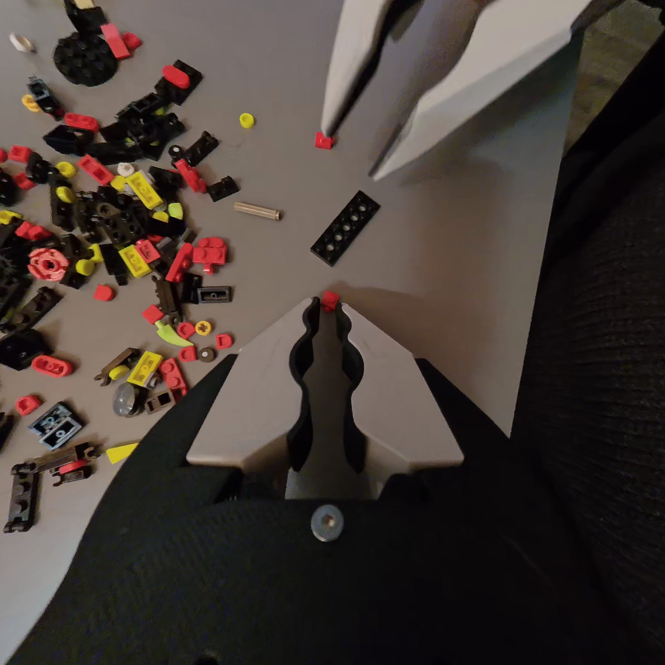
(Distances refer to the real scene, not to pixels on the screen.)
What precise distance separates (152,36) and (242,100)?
0.218ft

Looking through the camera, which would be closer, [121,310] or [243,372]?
[243,372]

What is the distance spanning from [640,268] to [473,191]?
3.71 inches

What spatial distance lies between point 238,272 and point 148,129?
0.092m

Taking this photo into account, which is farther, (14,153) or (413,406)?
(14,153)

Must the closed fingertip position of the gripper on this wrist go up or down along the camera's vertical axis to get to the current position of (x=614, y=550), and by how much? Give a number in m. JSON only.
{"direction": "down", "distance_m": 0.107}

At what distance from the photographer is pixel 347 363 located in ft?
0.366

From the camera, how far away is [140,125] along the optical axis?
0.492 feet

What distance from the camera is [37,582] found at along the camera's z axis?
124mm

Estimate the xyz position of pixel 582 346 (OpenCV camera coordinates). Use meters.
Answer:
(0.124, 0.007, 0.138)

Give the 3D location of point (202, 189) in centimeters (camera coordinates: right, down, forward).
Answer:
(-7.2, -7.9, 15.4)

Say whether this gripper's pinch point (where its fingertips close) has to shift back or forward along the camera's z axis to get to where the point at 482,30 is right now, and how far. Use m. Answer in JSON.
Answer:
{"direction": "back", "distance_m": 0.071}

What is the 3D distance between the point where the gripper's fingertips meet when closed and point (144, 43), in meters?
0.196

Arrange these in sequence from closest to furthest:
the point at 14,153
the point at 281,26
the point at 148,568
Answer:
the point at 148,568
the point at 14,153
the point at 281,26

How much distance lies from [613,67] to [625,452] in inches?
74.60

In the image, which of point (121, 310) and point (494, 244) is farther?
point (494, 244)

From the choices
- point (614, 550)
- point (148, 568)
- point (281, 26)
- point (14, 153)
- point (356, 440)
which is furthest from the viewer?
point (281, 26)

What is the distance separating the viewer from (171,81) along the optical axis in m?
0.161

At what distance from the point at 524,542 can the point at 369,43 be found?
0.136m

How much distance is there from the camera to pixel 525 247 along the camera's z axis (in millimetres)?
176

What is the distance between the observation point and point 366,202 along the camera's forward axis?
0.167 m

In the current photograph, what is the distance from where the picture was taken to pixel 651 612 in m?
0.109

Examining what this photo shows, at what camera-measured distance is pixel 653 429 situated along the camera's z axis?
10.9 cm

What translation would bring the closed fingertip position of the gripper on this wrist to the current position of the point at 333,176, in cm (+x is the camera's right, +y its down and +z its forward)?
(0.1, -8.0, 1.6)

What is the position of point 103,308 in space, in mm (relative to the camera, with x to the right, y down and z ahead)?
(-118, -12, 144)

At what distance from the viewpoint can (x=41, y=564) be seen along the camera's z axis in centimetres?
12.5

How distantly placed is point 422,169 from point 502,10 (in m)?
0.098
